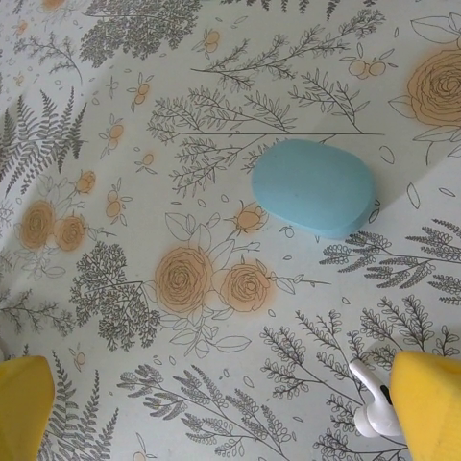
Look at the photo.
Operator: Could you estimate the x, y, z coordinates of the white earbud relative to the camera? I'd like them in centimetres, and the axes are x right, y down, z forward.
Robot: (6.5, 7.7, 15.2)
